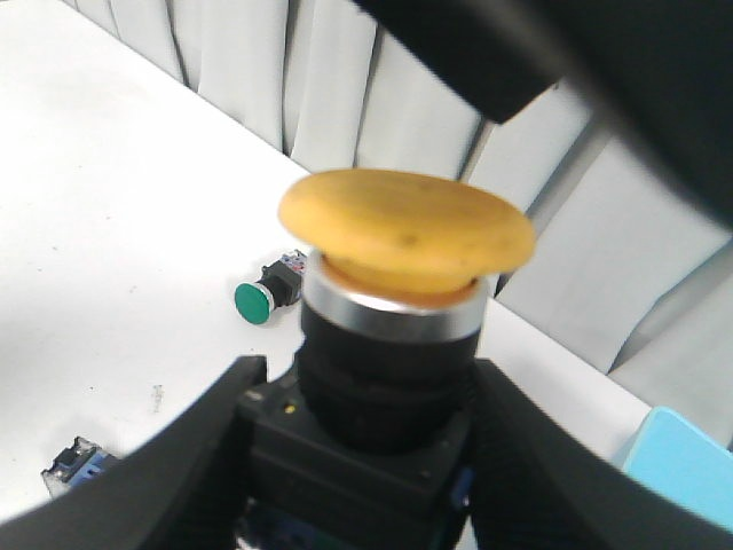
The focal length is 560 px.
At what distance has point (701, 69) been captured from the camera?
0.225 feet

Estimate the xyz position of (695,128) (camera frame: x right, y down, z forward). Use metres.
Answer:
(0.043, -0.017, 0.074)

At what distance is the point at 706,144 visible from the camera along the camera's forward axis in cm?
7.6

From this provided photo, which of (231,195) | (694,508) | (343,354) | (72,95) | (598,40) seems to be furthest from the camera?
(72,95)

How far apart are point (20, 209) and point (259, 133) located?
28.0cm

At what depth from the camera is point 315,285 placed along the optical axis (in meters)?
0.090

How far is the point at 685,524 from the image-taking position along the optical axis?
0.229 ft

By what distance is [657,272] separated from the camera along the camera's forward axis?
454 millimetres

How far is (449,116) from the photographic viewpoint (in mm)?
505

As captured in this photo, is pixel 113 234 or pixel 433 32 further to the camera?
pixel 113 234

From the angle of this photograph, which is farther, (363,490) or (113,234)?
(113,234)

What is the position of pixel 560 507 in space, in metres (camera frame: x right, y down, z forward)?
(0.026, 0.032, 0.074)

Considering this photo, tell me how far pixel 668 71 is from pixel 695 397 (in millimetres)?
524

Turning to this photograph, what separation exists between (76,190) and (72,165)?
0.131 feet

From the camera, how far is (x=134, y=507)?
70 millimetres

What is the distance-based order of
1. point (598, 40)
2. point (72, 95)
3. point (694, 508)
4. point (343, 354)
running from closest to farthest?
point (598, 40) < point (343, 354) < point (694, 508) < point (72, 95)

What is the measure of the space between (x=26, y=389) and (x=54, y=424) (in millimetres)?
37

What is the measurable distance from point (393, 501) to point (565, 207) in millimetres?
436

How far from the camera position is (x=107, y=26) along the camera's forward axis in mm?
779

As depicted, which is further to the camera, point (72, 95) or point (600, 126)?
point (72, 95)

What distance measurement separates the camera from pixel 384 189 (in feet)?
0.330

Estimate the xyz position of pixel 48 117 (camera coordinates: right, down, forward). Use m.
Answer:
(-0.345, -0.158, 0.625)

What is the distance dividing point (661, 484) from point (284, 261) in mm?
354
